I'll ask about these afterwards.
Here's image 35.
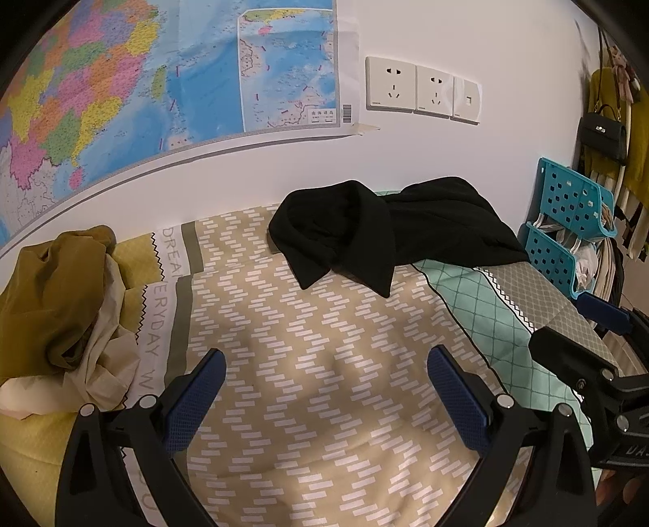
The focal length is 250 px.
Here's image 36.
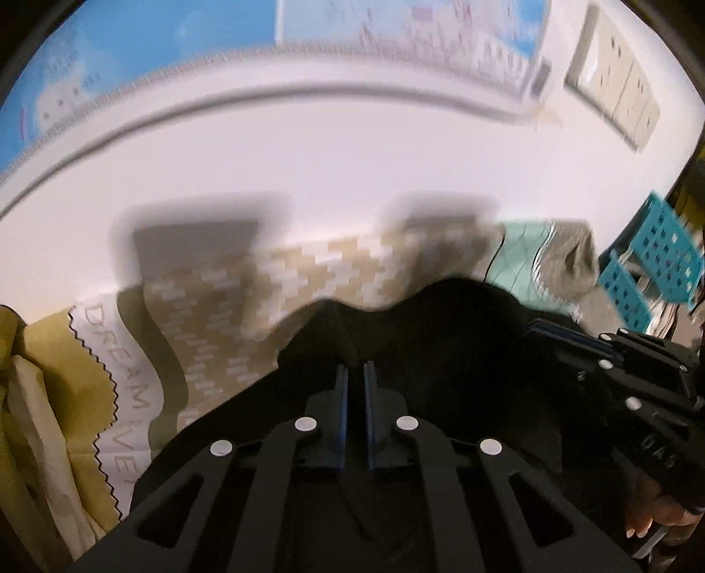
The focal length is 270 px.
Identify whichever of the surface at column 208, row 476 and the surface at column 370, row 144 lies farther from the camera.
the surface at column 370, row 144
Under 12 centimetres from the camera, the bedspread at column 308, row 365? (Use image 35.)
no
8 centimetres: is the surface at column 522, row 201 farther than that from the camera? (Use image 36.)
yes
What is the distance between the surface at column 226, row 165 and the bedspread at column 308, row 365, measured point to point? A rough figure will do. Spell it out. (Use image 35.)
thirty centimetres
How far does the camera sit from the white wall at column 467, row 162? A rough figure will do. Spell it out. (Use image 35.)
forty-four centimetres
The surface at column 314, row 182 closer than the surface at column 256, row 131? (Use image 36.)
no
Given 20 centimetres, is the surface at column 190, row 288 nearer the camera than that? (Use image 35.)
no
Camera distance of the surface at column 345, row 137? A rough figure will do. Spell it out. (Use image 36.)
eleven centimetres
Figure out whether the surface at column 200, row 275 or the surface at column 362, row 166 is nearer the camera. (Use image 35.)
the surface at column 200, row 275
